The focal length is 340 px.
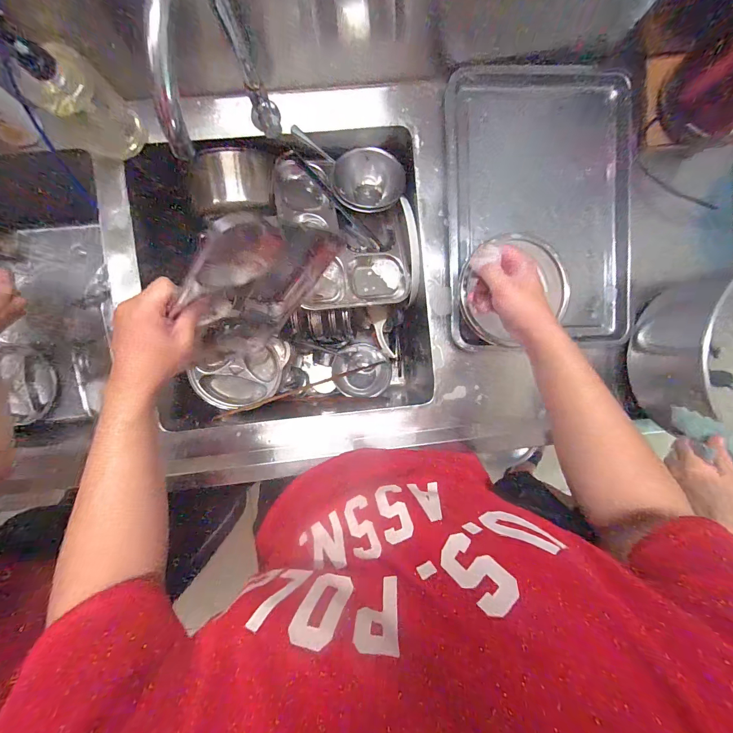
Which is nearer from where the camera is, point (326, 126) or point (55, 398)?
point (326, 126)

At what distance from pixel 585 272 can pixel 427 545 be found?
0.562m

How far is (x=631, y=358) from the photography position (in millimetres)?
615

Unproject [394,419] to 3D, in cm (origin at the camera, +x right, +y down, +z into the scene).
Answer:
(5.2, 9.8, 63.4)

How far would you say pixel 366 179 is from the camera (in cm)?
66.4

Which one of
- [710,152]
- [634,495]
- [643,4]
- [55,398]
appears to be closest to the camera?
[634,495]

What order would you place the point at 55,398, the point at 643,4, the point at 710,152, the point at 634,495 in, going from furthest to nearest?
the point at 55,398 > the point at 710,152 > the point at 643,4 > the point at 634,495

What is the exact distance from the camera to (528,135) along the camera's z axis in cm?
59.9

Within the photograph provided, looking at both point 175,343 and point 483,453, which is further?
point 483,453

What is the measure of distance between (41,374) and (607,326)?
3.959ft

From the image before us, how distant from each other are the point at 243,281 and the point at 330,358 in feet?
1.294

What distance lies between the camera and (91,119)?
501 millimetres

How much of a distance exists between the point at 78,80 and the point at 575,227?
2.555 ft

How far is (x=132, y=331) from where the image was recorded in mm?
364

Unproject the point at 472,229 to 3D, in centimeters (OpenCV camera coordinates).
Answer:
(18.9, -24.4, 60.7)

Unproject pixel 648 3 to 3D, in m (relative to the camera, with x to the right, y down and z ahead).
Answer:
(0.427, -0.549, 0.513)

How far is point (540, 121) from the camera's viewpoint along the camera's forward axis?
596 millimetres

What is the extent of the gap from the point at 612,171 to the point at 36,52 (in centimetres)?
84.1

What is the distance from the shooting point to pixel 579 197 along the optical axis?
596 mm

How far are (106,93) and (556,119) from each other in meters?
0.715

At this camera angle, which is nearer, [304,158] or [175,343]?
[175,343]

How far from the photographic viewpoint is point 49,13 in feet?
1.304

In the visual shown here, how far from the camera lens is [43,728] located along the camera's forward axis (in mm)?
279
